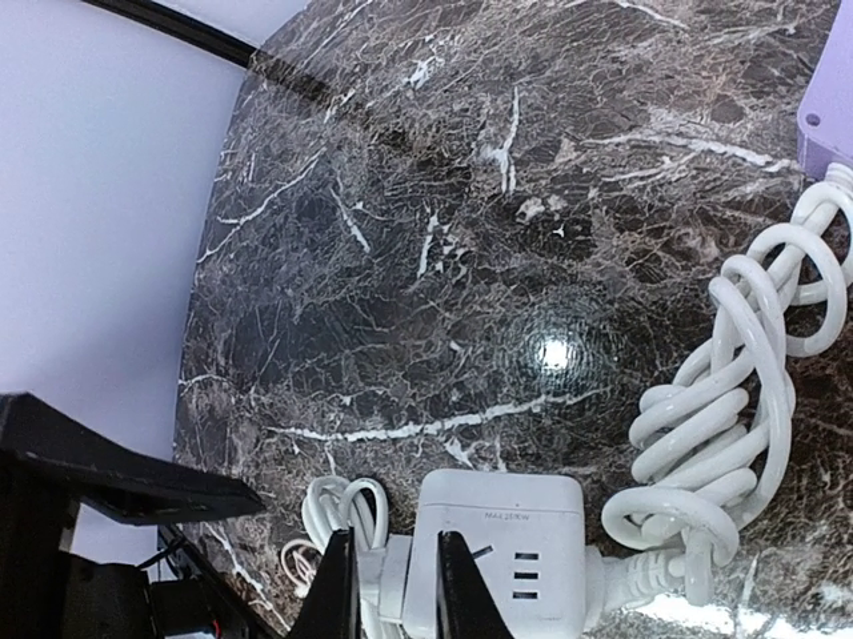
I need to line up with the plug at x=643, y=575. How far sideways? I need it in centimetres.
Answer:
right 7.5
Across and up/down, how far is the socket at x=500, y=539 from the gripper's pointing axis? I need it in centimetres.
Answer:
right 2.6, down 2.8
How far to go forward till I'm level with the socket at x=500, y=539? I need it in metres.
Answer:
0.024
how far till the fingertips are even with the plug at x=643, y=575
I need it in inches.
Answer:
0.4
